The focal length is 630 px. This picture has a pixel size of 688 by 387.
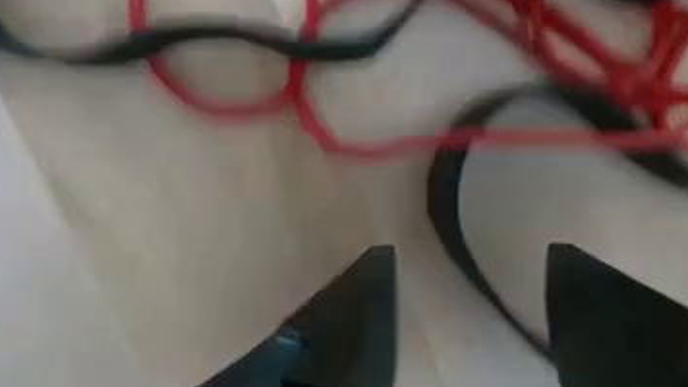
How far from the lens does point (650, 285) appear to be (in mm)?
122

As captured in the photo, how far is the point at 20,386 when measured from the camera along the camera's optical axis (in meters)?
0.116

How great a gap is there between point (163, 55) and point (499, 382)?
0.087 meters

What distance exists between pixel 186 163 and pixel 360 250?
0.114ft

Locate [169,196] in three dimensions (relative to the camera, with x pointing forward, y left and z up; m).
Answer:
(0.114, 0.031, 0.000)

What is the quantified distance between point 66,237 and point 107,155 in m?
0.016

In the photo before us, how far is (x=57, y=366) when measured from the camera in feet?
0.381

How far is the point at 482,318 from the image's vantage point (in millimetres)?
120

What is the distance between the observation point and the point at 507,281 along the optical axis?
4.72 inches

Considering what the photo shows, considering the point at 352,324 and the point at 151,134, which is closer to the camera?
the point at 352,324

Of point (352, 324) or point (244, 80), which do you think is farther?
point (244, 80)

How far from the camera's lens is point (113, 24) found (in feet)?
0.360

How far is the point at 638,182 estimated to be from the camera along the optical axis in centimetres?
11.9

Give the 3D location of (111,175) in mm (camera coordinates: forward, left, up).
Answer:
(113, 40, 3)

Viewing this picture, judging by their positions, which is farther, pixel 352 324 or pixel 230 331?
pixel 230 331

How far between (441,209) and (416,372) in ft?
0.104

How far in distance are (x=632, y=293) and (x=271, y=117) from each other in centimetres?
6.6

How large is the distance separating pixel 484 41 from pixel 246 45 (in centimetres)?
4.3

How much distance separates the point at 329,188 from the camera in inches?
4.55

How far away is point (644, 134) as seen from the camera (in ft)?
0.372

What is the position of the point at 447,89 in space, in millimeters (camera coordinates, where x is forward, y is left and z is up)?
(115, -19, 19)
